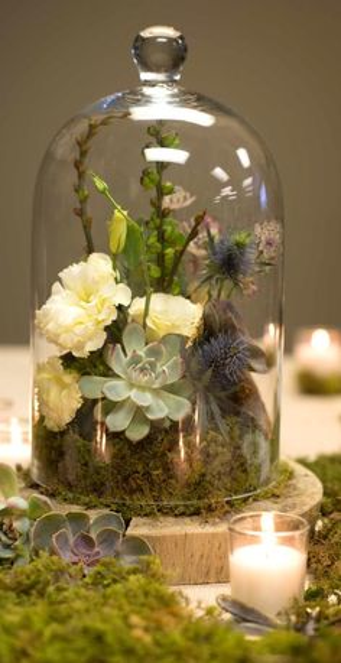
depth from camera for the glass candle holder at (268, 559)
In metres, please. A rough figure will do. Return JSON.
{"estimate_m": 1.29}
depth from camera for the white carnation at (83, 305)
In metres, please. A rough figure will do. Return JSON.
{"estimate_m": 1.43}
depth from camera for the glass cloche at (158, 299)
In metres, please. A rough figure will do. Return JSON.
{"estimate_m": 1.43}
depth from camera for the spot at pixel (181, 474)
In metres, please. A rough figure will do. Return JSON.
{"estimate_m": 1.44}
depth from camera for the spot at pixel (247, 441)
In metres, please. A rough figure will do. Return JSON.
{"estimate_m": 1.47}
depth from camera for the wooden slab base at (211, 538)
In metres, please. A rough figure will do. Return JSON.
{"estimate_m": 1.39}
